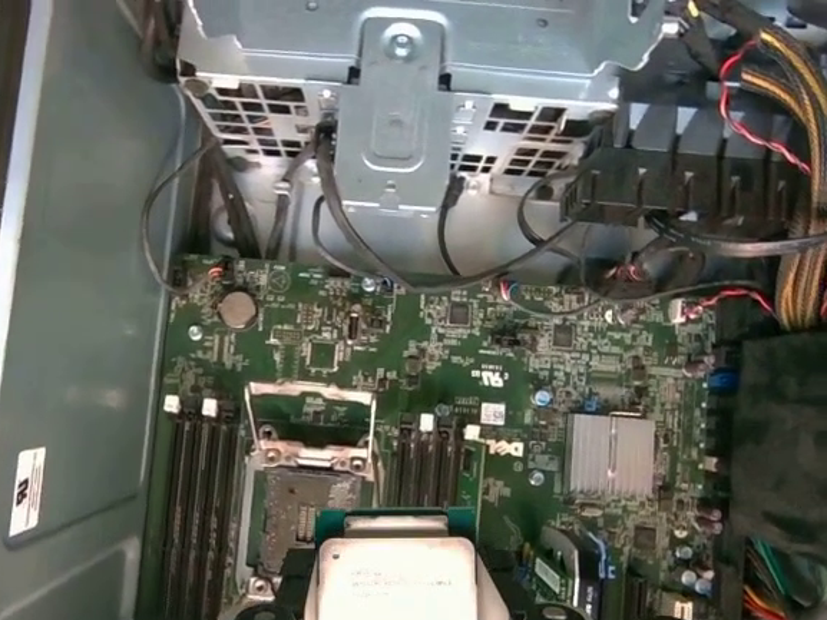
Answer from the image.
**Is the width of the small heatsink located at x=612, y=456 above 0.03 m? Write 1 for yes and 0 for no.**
1

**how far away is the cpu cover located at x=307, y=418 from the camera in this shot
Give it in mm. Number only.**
315

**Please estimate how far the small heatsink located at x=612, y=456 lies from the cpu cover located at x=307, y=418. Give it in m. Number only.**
0.165

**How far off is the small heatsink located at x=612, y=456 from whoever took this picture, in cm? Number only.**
30.1

